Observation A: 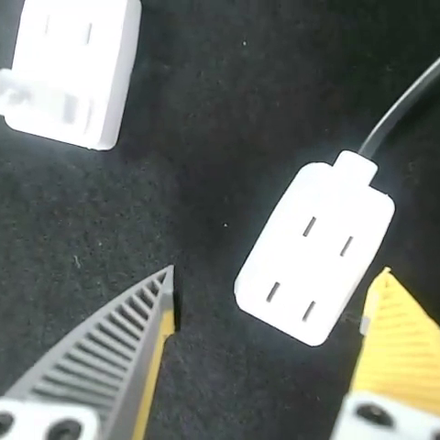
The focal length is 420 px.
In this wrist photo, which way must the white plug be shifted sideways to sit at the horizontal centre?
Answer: left
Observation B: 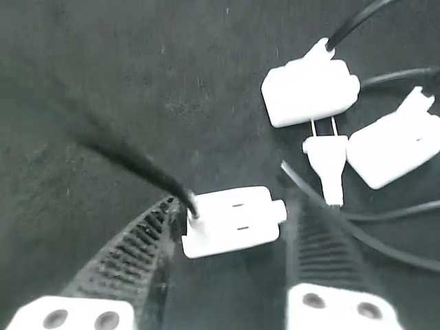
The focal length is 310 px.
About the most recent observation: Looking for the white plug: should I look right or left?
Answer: right
